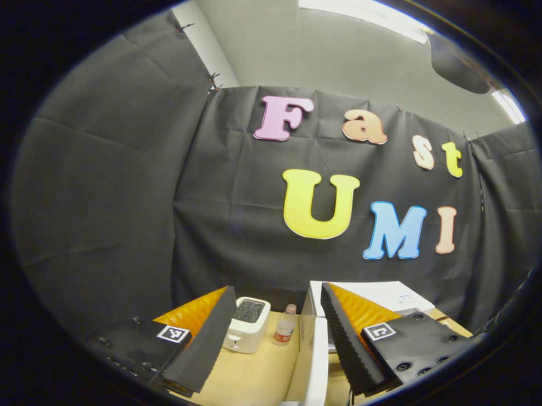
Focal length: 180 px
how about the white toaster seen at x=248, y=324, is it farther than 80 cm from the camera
no
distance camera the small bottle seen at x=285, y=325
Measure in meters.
It's about 0.467 m away.
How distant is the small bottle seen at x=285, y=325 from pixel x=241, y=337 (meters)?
I get 0.168 m.
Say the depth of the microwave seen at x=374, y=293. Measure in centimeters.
It's roughly 50.4 cm from the lens.
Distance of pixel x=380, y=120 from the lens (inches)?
31.7 in from the camera.
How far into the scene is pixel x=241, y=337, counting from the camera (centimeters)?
It's 37.1 cm away.
